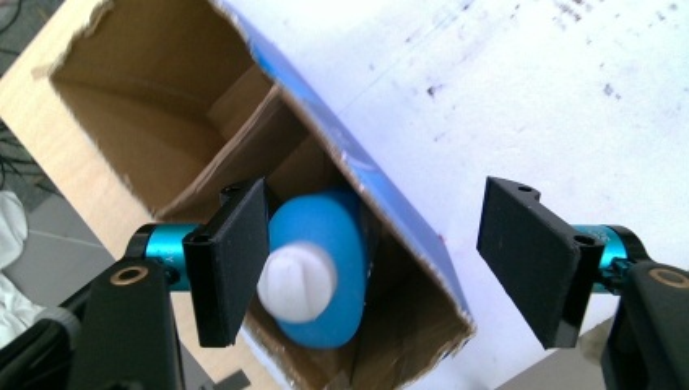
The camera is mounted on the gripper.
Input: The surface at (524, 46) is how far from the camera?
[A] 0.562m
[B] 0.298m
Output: [B]
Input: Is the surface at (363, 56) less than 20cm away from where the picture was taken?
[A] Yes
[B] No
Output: [B]
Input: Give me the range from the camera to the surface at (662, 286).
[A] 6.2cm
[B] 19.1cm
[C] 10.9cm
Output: [A]
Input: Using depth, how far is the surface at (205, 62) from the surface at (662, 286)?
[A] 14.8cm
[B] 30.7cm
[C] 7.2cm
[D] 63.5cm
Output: [B]
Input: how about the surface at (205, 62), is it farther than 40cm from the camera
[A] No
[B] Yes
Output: [A]
